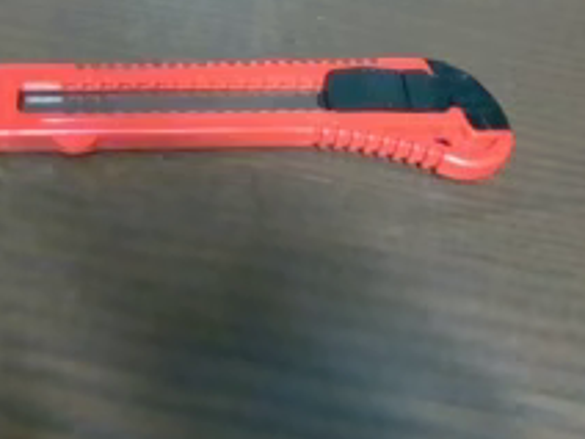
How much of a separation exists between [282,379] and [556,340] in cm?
7.0

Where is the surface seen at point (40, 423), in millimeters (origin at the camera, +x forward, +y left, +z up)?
(194, 55, -44)

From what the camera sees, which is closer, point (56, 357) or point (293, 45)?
point (56, 357)

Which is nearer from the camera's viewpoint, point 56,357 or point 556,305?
point 56,357

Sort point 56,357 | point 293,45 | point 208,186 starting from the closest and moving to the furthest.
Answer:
1. point 56,357
2. point 208,186
3. point 293,45

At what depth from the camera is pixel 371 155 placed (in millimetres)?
244

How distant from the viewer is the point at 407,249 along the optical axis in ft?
0.761

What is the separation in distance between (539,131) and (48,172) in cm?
13.8

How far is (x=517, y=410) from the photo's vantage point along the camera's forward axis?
21.5 cm

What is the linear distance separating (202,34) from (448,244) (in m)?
0.091

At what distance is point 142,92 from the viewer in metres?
0.233

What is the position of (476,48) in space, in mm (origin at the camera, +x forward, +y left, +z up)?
(271, -55, 52)

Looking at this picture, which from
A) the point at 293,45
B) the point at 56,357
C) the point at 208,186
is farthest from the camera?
the point at 293,45

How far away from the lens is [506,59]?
0.271m

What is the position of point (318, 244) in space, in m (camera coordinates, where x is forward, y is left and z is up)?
(0.228, -0.006, -0.006)

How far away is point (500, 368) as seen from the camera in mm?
220

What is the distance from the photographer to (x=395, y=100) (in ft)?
0.790

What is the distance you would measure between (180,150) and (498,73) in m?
0.100

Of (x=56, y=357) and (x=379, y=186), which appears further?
(x=379, y=186)

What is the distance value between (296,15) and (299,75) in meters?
0.032

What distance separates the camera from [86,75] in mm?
231

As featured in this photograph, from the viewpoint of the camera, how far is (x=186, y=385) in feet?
0.670

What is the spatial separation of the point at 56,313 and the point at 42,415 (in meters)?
0.024
